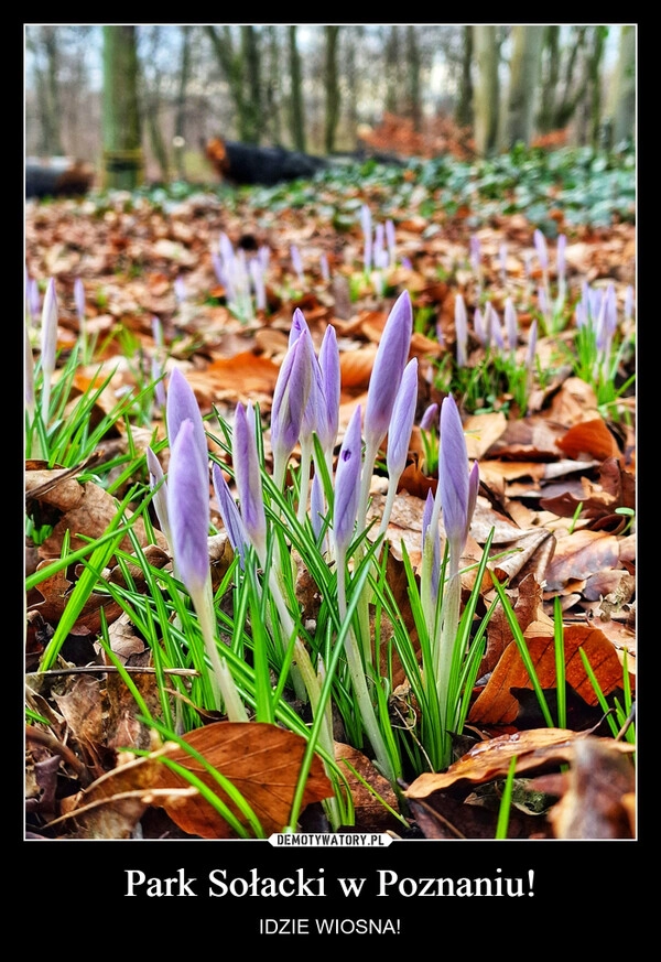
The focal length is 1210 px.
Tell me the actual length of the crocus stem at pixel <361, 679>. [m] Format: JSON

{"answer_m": 0.063}

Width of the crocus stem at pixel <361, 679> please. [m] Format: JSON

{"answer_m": 0.004}

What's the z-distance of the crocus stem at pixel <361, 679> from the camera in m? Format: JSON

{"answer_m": 0.319}

